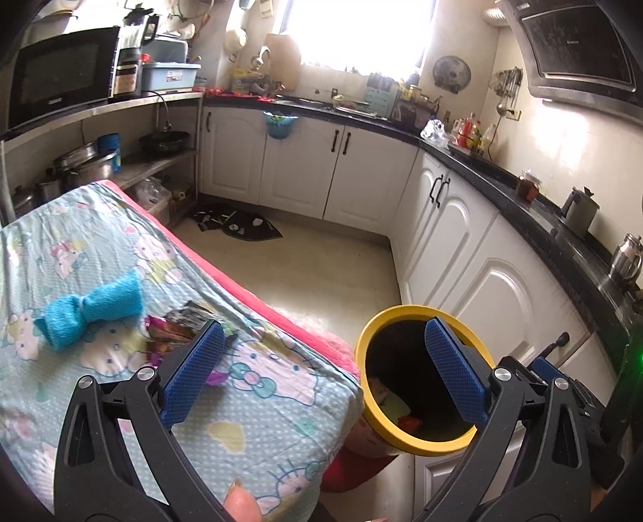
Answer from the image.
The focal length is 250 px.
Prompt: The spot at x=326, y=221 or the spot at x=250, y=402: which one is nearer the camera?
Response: The spot at x=250, y=402, it seems.

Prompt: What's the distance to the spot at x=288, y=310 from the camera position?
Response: Estimated at 104.0 cm.

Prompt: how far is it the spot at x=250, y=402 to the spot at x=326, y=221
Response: Close to 137.5 cm.

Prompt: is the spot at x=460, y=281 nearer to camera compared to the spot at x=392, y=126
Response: Yes

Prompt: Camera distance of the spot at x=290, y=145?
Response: Looks like 126.7 cm.

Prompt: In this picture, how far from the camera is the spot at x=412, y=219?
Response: I'd say 116.3 cm.

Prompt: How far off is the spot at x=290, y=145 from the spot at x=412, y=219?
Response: 75.7 cm or so.

